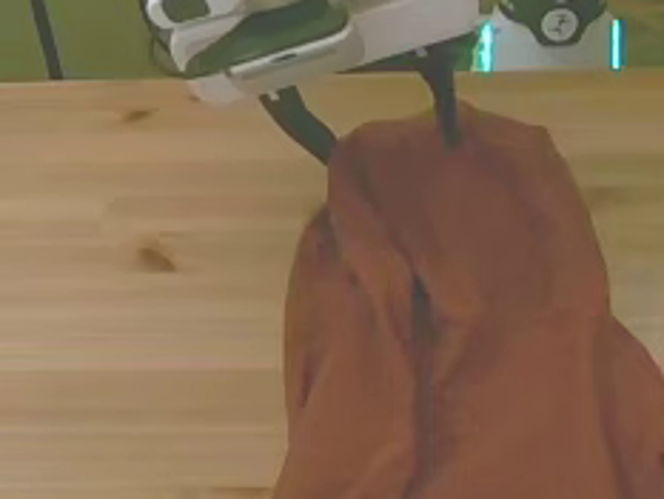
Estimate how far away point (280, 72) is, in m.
0.742
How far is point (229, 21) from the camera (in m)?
0.700
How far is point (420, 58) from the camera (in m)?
0.734
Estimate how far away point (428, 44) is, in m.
0.726
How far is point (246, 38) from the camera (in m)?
0.726
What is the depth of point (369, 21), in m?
0.706
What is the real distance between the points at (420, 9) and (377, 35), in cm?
3.4
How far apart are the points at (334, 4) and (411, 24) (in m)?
0.050
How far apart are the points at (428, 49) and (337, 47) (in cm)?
5.9
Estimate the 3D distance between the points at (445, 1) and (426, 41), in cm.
4.1
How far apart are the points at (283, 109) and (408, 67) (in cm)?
9.7
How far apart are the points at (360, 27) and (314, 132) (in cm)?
10.9
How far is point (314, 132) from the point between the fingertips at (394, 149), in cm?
6.1
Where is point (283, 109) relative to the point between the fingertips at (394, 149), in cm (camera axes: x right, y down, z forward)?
-7.7, -2.7, -3.6
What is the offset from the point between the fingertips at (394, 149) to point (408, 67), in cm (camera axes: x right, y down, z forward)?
0.9, -5.4, -7.2
